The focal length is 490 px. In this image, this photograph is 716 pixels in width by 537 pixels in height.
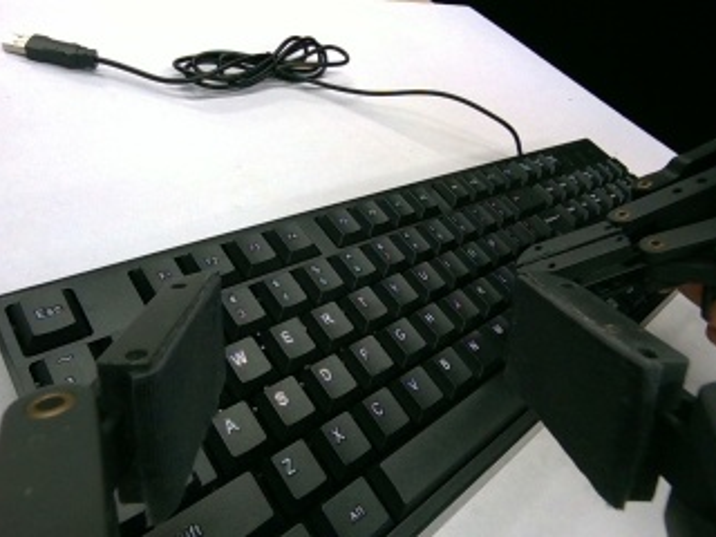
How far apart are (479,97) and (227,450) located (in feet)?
1.301

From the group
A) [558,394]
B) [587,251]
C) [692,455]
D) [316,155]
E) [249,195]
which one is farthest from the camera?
[316,155]

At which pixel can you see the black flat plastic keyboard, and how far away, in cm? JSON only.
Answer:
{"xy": [392, 303], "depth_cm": 20.1}

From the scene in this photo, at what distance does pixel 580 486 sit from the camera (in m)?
0.201

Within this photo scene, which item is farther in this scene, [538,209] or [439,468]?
[538,209]

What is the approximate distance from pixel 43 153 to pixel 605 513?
28.4 centimetres

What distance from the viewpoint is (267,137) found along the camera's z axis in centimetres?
28.4

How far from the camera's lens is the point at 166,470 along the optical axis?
7.3 centimetres

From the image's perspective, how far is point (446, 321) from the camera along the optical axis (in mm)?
205

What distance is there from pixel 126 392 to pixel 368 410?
4.23 inches

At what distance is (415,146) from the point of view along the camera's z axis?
0.339 metres

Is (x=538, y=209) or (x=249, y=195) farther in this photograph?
(x=538, y=209)

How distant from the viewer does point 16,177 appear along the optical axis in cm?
19.7

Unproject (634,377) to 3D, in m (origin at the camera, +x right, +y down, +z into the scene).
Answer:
(0.039, 0.015, 0.070)

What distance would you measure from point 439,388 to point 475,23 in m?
0.552

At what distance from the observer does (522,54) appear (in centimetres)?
58.4

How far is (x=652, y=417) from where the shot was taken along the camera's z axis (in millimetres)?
69

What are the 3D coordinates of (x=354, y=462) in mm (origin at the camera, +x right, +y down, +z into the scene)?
(-1, 60, 151)
